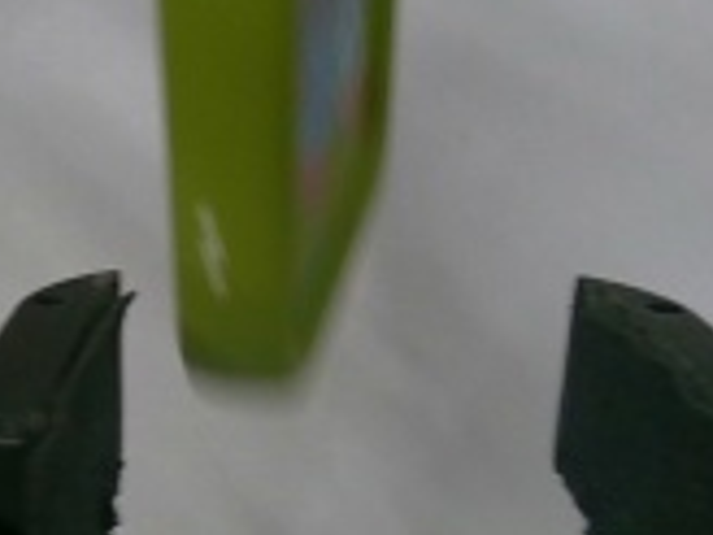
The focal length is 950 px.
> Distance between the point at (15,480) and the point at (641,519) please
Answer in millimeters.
54mm
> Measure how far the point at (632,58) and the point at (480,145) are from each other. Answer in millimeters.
47mm
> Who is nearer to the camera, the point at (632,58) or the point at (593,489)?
the point at (593,489)
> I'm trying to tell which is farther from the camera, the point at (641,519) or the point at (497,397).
the point at (497,397)
